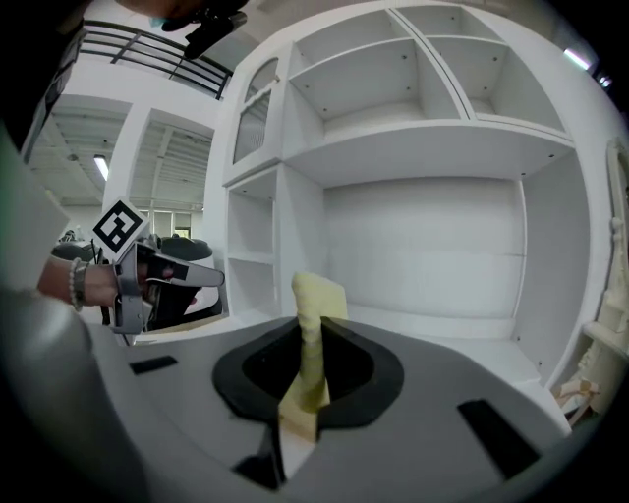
camera to the spot at (385,277) distance pls
A rough figure will do. Tell me briefly.
Roughly 46 centimetres from the viewpoint.
which of the spot at (257,281) and the spot at (410,335) does the camera see from farther away
Answer in a sentence.
The spot at (257,281) is the farther one.
Compare the spot at (409,241) with the spot at (320,338): which one is closer to the camera? Answer in a sentence.
The spot at (320,338) is in front.
Estimate depth: the spot at (425,278). A rough figure will do. Answer in a sentence.
I'd say 40 centimetres.
If I'm looking through this camera, how far away is the spot at (280,173)? A rough figure will do. Tell me briefly.
Estimated at 34 centimetres.
